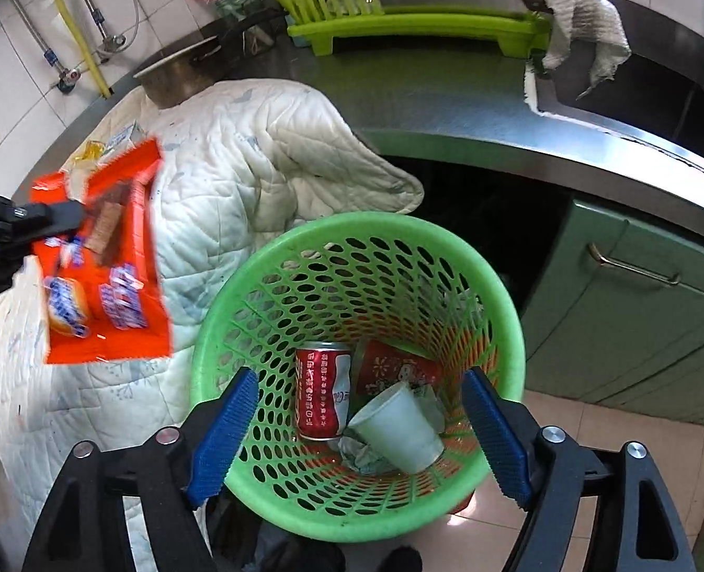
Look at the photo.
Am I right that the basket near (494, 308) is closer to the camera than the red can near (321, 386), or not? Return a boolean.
true
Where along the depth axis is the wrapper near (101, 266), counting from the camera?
10.9 cm
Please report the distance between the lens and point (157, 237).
25.4 cm
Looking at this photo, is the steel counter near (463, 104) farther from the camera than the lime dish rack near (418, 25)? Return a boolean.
false
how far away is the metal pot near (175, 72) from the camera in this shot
41.4 cm
